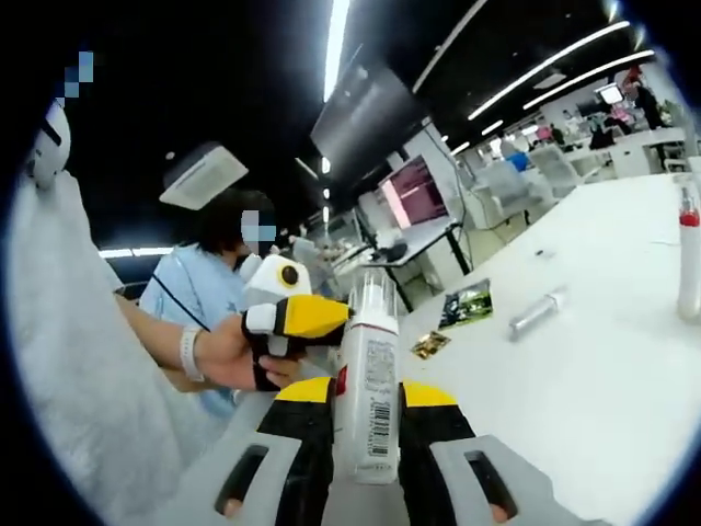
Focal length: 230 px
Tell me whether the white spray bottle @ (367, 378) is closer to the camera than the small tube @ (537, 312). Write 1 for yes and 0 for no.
1

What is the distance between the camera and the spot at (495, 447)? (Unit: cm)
4.7 cm.

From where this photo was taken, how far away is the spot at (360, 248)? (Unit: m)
1.544 m.

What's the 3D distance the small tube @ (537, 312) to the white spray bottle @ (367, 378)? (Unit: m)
0.297 m.

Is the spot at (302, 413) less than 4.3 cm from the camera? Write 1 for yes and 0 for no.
0

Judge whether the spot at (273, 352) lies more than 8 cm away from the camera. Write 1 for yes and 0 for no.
1

